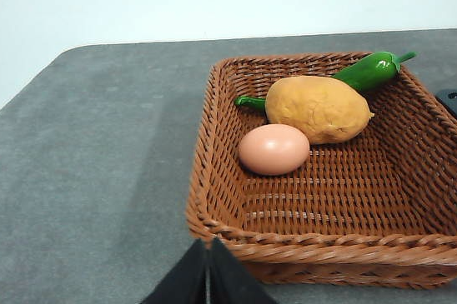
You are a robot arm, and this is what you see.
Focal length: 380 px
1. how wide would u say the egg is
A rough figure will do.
I'd put it at 6 centimetres.
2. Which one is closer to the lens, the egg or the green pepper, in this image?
The egg is closer.
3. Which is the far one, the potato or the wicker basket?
The potato is farther.
